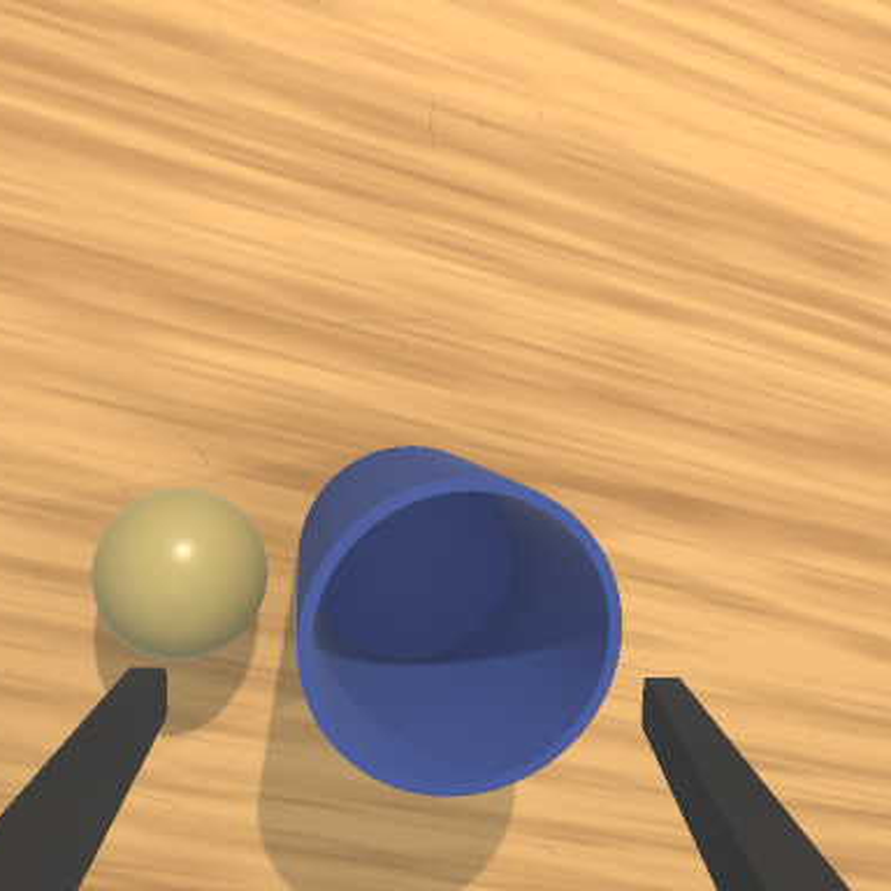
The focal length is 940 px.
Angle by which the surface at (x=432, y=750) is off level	87°
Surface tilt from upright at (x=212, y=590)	67°
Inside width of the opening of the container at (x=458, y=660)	0.065 m
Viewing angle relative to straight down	15°
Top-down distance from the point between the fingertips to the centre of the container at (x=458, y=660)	0.020 m
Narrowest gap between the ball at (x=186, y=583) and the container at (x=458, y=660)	0.007 m
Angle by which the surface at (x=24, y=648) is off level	0°
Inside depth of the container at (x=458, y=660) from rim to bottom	0.063 m
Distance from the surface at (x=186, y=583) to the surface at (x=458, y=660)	0.083 m
